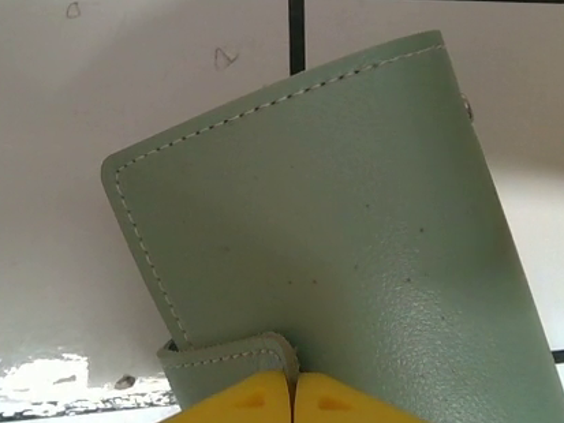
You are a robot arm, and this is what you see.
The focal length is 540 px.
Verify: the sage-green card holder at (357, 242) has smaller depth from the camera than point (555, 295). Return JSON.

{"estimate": true}

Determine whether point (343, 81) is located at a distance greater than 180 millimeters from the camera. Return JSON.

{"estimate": false}

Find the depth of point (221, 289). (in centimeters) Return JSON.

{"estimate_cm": 9.9}

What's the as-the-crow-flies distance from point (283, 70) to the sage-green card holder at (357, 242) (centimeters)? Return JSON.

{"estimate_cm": 5.7}

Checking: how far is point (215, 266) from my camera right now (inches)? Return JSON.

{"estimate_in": 3.9}

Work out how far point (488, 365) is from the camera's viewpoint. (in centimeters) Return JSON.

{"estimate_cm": 9.8}

